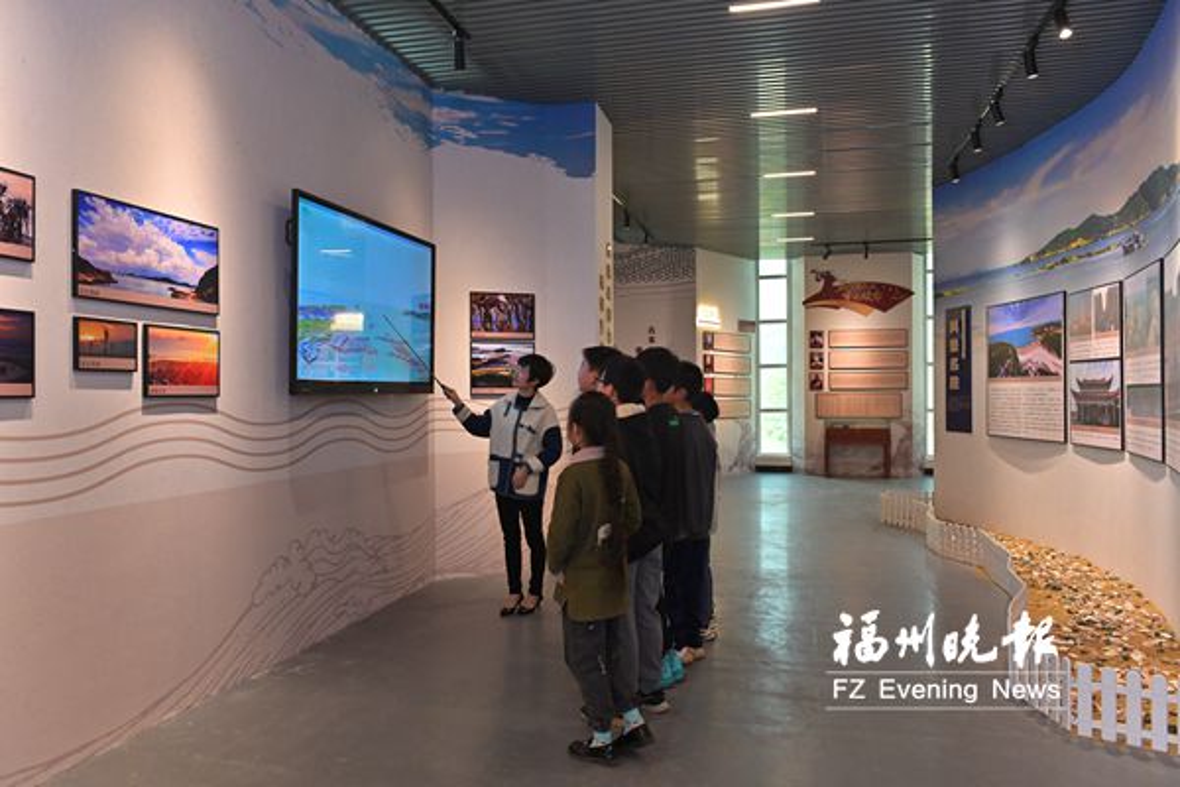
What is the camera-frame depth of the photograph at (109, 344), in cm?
329.5
